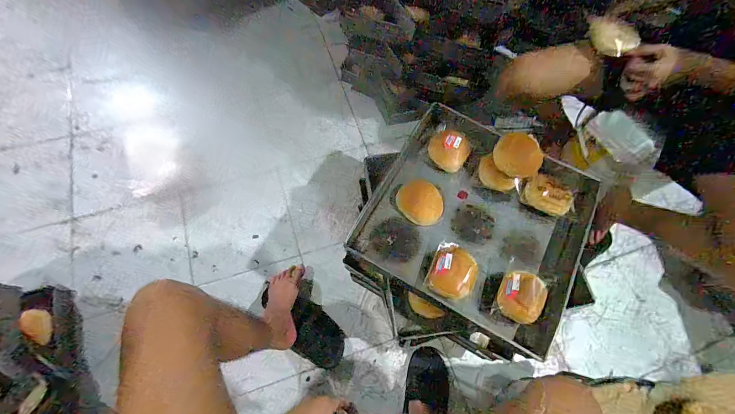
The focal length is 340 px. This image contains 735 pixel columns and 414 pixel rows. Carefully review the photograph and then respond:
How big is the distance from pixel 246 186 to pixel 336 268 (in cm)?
40.6

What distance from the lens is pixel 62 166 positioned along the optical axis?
3.660 ft

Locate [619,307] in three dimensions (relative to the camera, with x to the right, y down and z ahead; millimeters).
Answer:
(762, 304, 1016)

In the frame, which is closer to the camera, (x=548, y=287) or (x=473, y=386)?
(x=548, y=287)

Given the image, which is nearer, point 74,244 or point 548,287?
point 548,287

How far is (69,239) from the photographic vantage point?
1.00 meters

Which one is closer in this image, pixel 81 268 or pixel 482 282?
pixel 482 282

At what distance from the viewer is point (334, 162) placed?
3.813ft

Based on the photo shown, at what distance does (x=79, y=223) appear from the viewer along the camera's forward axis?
1.02m

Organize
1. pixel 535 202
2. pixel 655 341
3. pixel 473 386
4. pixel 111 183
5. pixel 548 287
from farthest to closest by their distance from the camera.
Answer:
pixel 111 183 > pixel 655 341 > pixel 473 386 > pixel 535 202 > pixel 548 287

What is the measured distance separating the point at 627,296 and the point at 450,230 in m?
0.72

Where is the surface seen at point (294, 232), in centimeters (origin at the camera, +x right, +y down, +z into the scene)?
(-22.6, 7.8, 103.8)

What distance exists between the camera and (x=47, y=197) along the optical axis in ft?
3.50

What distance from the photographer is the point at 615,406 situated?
561 mm

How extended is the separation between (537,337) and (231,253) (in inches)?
32.24

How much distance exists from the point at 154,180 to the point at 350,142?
65.0 centimetres

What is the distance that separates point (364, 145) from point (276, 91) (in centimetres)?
42.9

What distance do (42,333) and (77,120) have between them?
81.2 centimetres

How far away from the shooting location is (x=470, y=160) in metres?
0.78

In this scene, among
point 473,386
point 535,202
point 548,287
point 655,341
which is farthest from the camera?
point 655,341

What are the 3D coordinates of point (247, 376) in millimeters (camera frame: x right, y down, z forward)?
(-305, 430, 853)

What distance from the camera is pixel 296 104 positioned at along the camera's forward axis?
127.7 cm

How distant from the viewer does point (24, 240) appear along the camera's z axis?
3.256 ft
